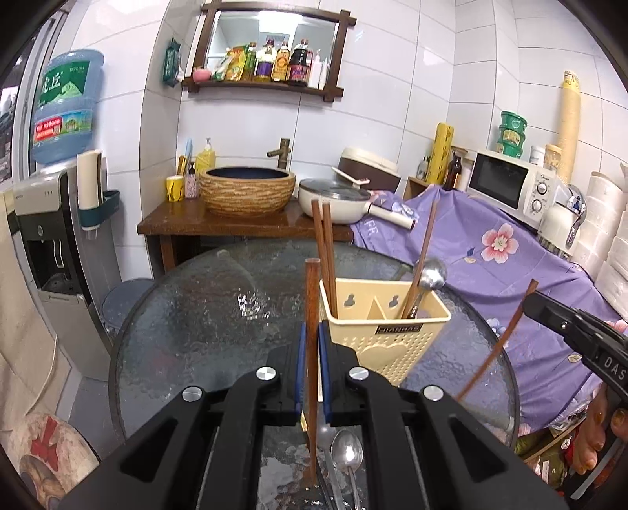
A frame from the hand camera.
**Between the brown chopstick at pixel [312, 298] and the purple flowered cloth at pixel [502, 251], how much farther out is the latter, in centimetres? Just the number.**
55.8

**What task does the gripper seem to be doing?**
Sorting chopsticks into a holder

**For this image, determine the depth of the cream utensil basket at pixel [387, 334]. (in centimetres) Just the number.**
22.7

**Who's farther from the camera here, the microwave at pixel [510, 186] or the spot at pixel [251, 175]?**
spot at pixel [251, 175]

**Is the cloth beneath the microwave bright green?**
No, it is purple.

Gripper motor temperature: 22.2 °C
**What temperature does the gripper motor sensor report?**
22.2 °C

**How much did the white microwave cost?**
Can't tell from the photo

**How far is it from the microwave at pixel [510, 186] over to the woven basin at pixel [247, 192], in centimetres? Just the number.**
104.2

